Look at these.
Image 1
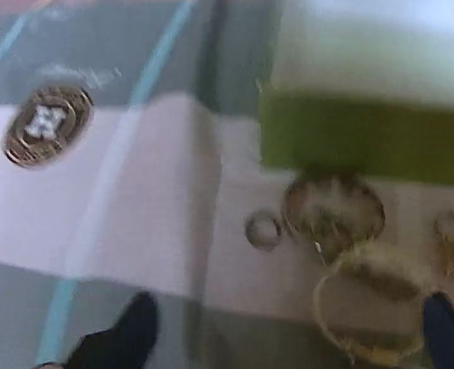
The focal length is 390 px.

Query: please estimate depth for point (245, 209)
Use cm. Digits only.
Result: 23.4
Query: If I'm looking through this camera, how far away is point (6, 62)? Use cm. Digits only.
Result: 34.7
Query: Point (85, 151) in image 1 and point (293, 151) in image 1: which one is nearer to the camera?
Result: point (293, 151) in image 1
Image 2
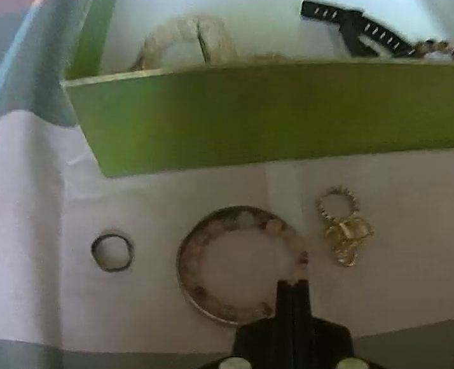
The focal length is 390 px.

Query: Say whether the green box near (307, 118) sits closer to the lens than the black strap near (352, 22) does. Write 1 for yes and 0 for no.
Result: 1
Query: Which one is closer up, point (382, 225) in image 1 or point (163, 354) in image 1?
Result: point (163, 354) in image 1
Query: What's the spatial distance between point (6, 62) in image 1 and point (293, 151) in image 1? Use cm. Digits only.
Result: 31.5
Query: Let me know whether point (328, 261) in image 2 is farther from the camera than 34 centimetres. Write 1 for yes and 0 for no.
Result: 0
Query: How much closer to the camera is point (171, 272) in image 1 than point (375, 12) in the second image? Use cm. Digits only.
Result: 8.1
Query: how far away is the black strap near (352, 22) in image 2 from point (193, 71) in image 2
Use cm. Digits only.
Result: 16.2
